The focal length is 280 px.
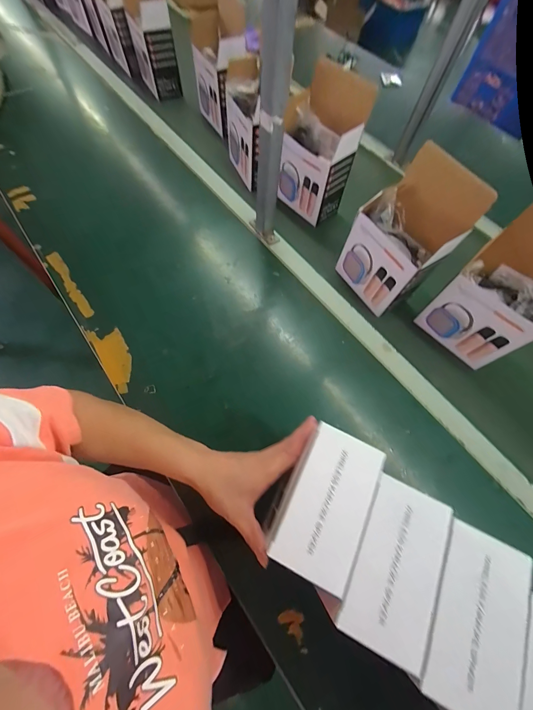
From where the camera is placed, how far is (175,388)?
0.476 m

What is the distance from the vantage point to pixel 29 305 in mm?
1461

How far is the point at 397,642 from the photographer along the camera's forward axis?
244 mm

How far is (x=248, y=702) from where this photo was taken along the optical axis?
445 mm

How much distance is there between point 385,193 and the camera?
1.459ft

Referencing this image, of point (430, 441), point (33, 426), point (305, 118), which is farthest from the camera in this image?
point (305, 118)

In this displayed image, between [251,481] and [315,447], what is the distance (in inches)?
3.45

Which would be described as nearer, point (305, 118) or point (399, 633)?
point (399, 633)

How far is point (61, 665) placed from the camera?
171 millimetres

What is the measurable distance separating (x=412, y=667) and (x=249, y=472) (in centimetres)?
21.4

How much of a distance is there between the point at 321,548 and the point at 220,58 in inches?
36.84

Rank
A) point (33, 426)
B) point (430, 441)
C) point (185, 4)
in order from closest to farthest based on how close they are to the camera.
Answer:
point (33, 426), point (430, 441), point (185, 4)

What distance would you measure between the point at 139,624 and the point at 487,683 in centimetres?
29.3

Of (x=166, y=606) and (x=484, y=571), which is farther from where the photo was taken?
(x=484, y=571)

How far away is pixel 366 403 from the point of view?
0.483 meters

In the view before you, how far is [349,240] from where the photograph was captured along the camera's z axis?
0.525 metres

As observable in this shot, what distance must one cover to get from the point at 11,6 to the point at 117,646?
2.409 metres

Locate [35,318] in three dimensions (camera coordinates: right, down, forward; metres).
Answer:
(-1.194, -0.187, 1.444)

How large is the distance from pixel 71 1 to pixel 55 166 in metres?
0.805

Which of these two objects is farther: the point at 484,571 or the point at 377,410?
the point at 377,410

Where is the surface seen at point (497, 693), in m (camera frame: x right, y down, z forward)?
(0.192, 0.281, 0.232)

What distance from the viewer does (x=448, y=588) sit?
0.875 feet

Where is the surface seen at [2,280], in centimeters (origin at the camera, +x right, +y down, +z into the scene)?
(-139.2, -39.5, 147.5)
